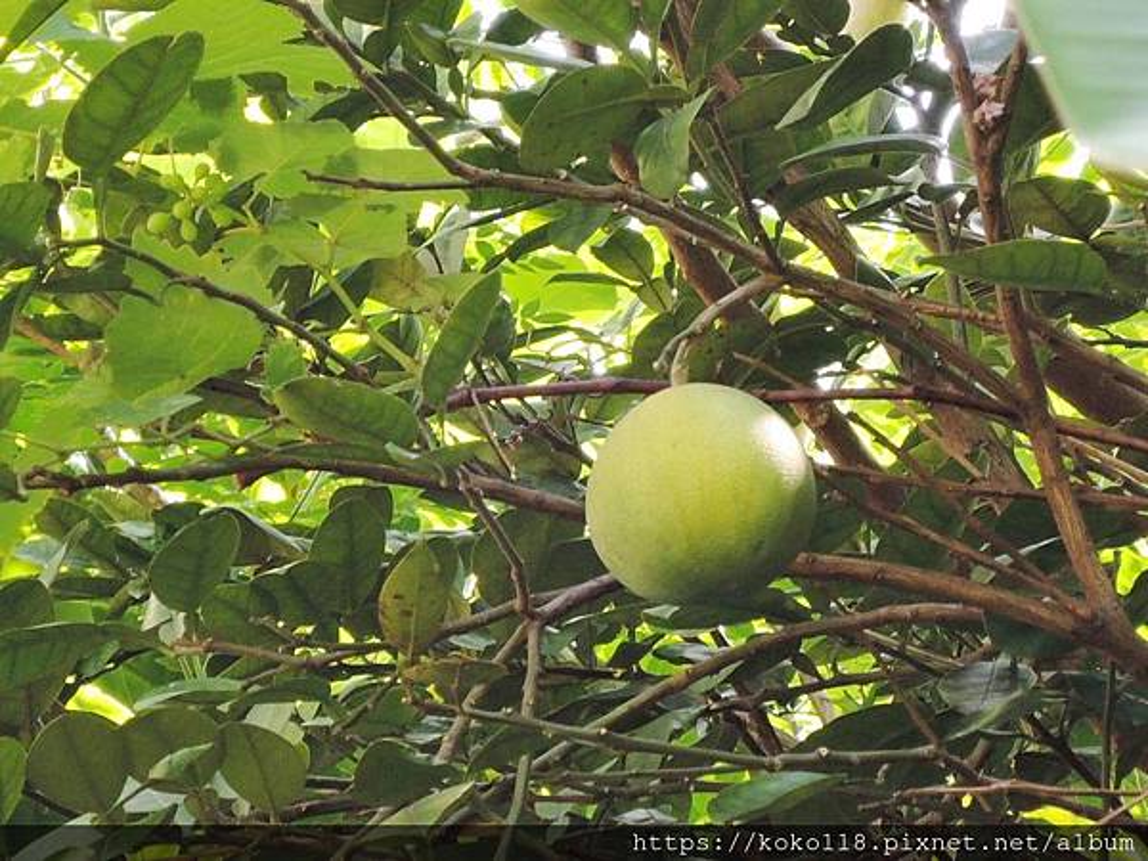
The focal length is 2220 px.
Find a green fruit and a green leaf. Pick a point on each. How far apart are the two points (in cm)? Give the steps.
Green fruit: pixel (701, 496), depth: about 119.1 cm
Green leaf: pixel (1030, 264), depth: about 117.8 cm
Offset in the image plane: about 21.3 cm
Depth offset = 119.1 - 117.8 = 1.3 cm
Straight-line distance = sqrt(offset in the image plane^2 + depth offset^2) = sqrt(21.3^2 + 1.3^2) = 21.3 cm
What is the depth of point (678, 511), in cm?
118.9
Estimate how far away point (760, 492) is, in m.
1.20
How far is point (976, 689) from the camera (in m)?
1.36
